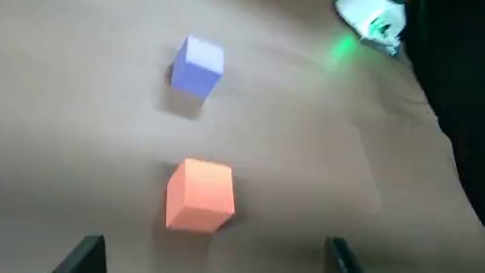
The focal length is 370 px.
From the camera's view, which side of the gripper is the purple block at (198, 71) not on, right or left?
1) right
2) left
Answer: 1
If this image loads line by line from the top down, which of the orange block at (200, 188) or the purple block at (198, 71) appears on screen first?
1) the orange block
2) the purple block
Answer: 2
